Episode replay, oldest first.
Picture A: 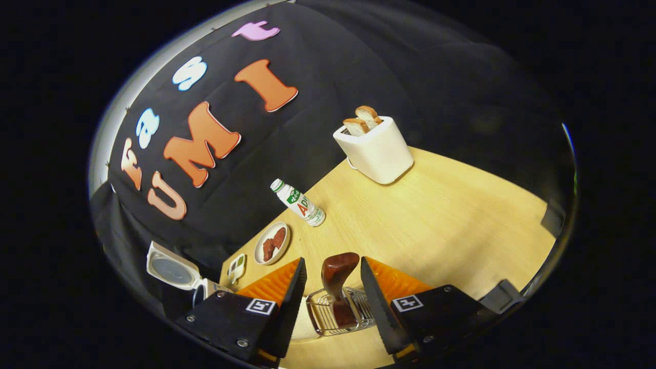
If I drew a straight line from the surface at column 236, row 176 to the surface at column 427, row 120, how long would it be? 0.987 m.
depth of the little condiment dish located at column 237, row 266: 0.595 m.
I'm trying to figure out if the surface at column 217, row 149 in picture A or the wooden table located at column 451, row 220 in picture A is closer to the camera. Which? The wooden table located at column 451, row 220 in picture A.
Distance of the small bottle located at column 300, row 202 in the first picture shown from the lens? 0.441 m.
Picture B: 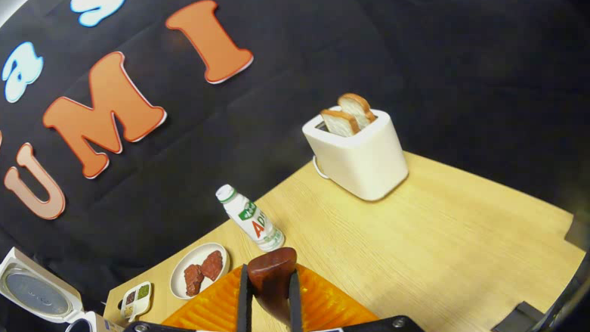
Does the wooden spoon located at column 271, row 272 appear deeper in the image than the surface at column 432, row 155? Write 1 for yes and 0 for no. 0
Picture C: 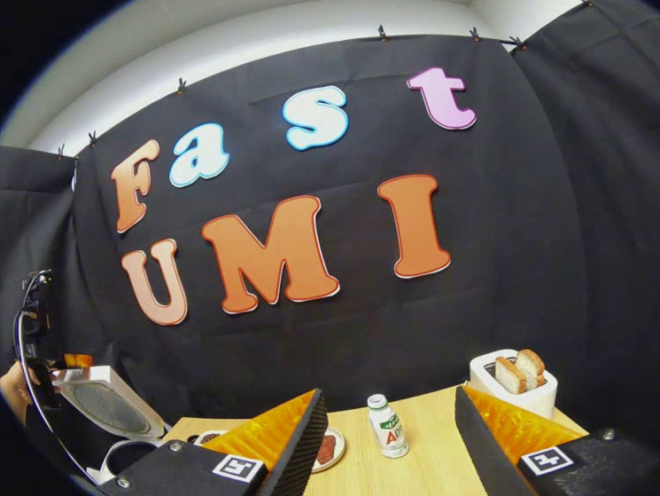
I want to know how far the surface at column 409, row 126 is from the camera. 0.747 m.
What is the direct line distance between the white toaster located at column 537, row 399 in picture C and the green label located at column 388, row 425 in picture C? 0.287 m.
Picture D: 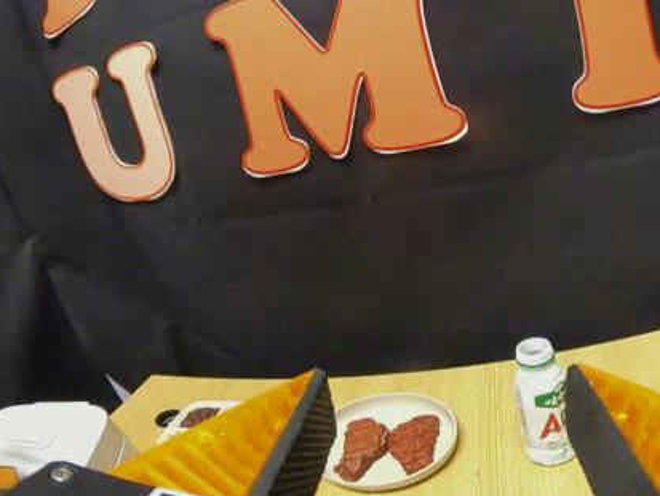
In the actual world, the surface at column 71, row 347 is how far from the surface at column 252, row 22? 1.112 m.
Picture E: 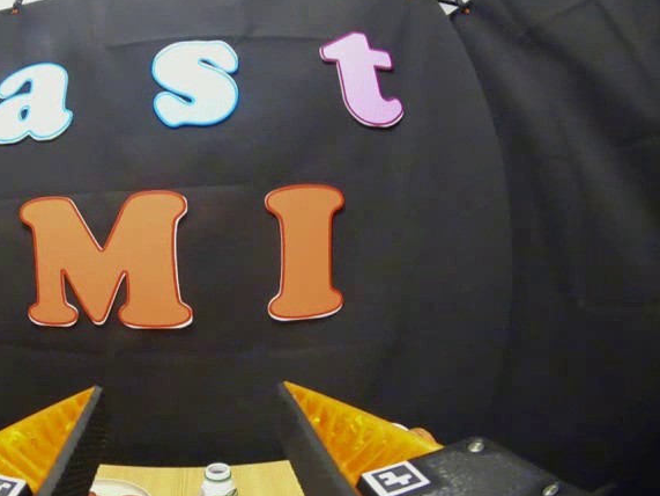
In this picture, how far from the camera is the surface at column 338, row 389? 0.807 m.
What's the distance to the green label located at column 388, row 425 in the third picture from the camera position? 0.435 m.
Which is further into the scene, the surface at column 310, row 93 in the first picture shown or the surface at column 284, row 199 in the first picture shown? The surface at column 310, row 93 in the first picture shown.
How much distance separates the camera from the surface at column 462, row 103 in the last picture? 0.928 m.
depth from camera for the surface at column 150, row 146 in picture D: 0.887 m.
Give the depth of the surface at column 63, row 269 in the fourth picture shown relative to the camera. 1.157 m.
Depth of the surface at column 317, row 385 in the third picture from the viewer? 0.790 m.
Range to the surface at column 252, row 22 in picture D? 0.718 m.
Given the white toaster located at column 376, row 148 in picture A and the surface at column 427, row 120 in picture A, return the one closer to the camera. The white toaster located at column 376, row 148 in picture A.
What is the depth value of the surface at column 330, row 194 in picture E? 0.783 m.
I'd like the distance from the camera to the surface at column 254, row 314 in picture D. 0.977 m.
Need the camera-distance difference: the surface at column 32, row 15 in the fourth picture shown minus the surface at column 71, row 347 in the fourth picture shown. -0.432 m.
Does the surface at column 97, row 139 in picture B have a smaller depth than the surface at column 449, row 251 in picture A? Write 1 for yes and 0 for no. 0
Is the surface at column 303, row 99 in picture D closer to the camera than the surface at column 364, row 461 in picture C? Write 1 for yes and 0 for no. 0
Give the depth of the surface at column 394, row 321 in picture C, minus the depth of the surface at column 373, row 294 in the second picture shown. 0.456 m.
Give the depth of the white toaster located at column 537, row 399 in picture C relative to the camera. 0.319 m.
